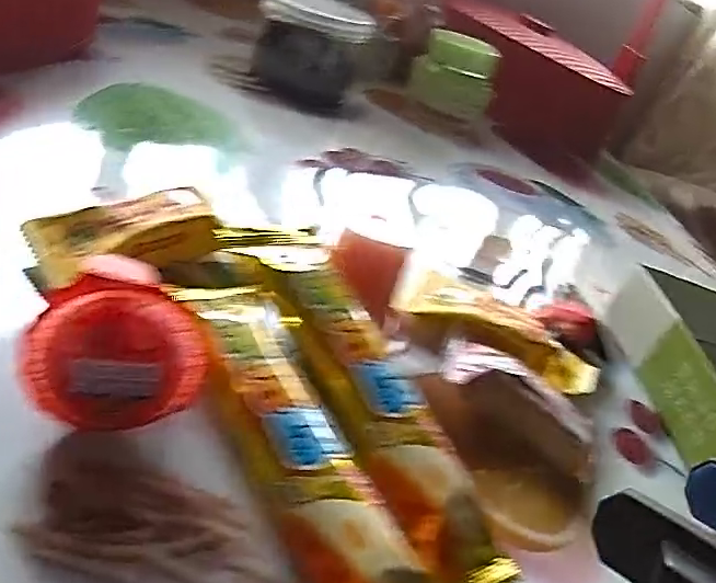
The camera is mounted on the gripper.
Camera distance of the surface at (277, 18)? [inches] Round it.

16 in

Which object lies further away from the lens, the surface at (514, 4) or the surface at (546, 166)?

the surface at (514, 4)

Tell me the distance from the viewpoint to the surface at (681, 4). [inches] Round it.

32 in

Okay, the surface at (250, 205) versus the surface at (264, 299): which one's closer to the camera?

the surface at (264, 299)

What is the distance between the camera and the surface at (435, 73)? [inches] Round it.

19 in

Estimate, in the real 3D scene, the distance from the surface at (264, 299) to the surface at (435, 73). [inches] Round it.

13 in

